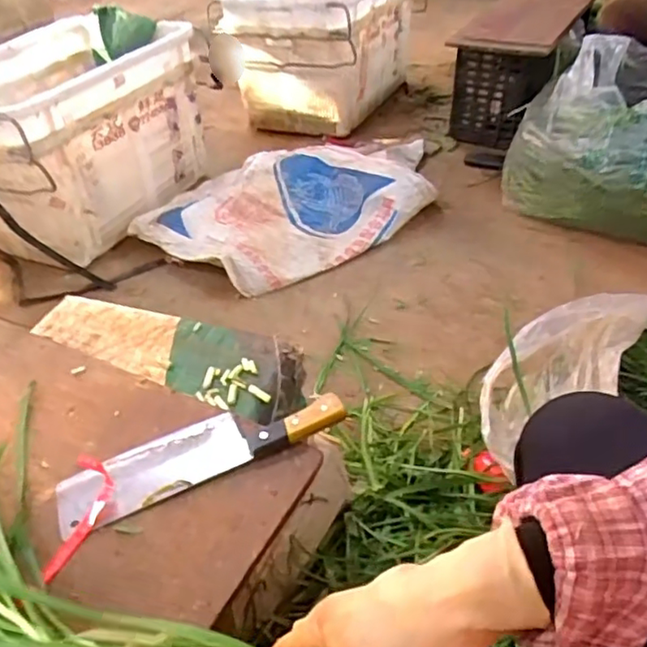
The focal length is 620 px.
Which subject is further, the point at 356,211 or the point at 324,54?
the point at 324,54

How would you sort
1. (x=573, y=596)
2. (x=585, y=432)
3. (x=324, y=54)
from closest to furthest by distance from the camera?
(x=573, y=596)
(x=585, y=432)
(x=324, y=54)

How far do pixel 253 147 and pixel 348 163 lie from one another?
24.57 inches

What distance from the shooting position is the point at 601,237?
135.2 centimetres

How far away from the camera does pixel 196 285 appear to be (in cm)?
143.2

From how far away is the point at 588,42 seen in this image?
53.35 inches

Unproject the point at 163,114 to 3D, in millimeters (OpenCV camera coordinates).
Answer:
(-403, -526, 1564)

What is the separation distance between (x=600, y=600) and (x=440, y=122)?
1845 millimetres

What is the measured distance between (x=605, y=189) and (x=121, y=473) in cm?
115.0

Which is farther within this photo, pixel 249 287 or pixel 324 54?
pixel 324 54

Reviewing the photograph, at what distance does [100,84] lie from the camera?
139.4 cm

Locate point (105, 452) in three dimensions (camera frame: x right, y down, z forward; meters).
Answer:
(-0.210, 0.125, 0.596)

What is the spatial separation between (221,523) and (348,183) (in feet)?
3.821

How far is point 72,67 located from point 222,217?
2.142 ft

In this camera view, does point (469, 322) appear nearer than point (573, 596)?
No

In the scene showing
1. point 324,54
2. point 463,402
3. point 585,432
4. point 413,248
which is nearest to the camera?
point 585,432

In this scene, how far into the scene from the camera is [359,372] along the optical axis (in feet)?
3.839

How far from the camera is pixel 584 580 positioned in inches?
12.52

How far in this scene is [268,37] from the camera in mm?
1755

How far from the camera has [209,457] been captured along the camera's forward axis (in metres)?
0.576

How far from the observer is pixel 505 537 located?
0.333 m

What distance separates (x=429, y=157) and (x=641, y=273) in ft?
2.326

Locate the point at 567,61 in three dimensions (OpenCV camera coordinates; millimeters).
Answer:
(650, -699, 1641)
